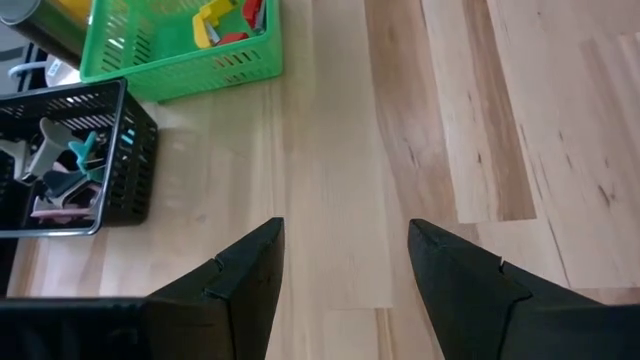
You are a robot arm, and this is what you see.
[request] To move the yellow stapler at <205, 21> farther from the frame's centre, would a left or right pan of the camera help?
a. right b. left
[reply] a. right
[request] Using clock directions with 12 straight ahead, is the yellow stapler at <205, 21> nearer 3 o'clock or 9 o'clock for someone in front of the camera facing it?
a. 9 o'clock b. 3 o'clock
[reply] b. 3 o'clock
